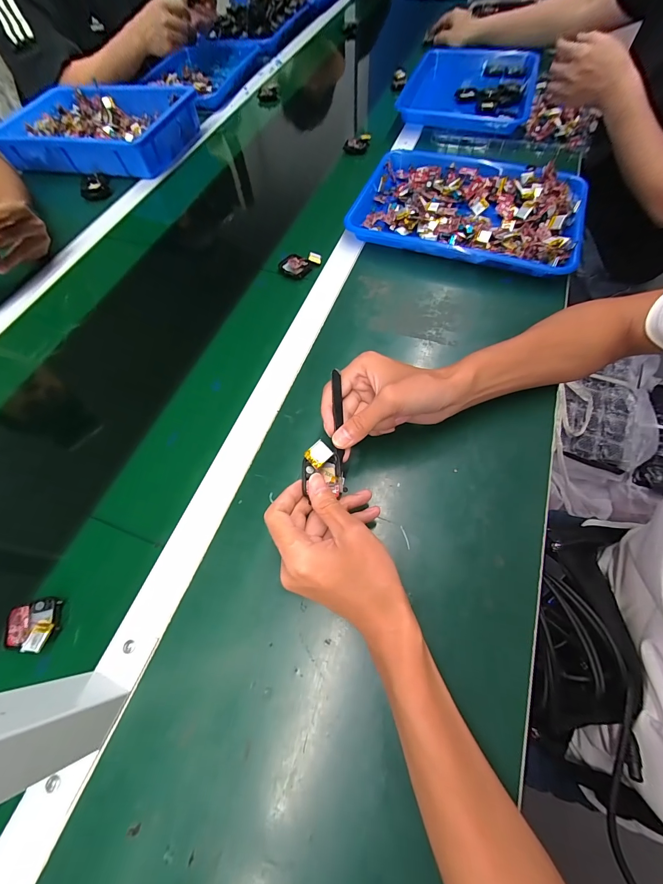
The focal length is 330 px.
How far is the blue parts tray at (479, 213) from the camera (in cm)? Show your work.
Opposite edges: (363, 187), (583, 233)
True span ≈ 36.2 cm
Span in pixels = √((583 − 363)² + (233 − 187)²) = 225 px
Distance from the camera = focal length × true span / span in pixels = 330 × 36.2 / 225 = 53.1 cm
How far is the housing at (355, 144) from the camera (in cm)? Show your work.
Opposite edges: (343, 150), (370, 141)
True span ≈ 5.9 cm
Span in pixels = √((370 − 343)² + (150 − 141)²) = 28 px
Distance from the camera = focal length × true span / span in pixels = 330 × 5.9 / 28 = 69.5 cm
